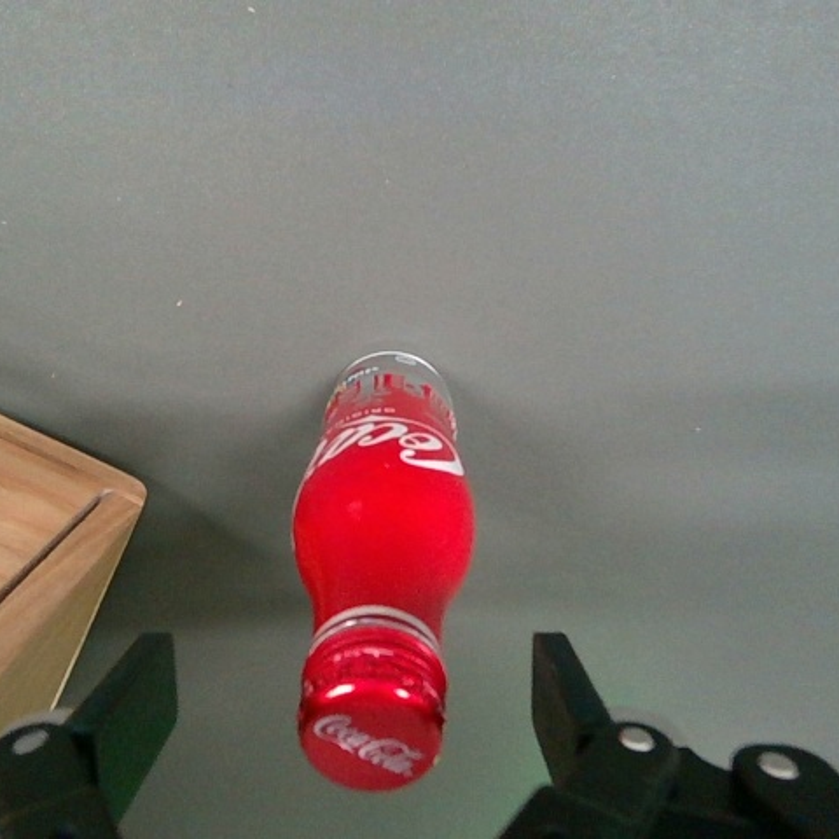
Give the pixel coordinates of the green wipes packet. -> I can't tell, because I don't see any green wipes packet.
